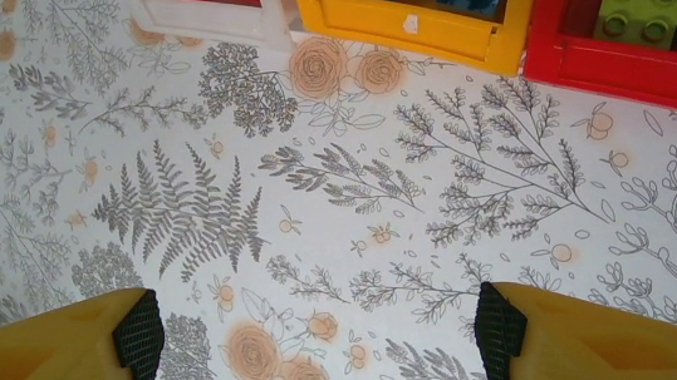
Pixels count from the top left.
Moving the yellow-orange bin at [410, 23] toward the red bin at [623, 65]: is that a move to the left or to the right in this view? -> right
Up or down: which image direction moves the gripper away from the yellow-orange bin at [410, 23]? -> down
